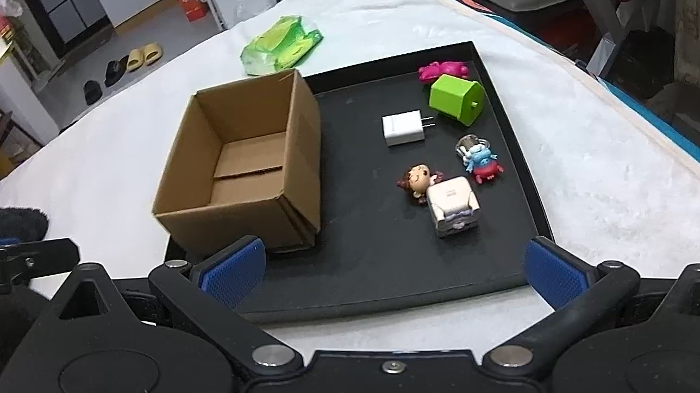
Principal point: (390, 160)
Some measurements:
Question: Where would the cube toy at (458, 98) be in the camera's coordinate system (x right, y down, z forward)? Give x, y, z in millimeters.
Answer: (72, -47, 448)

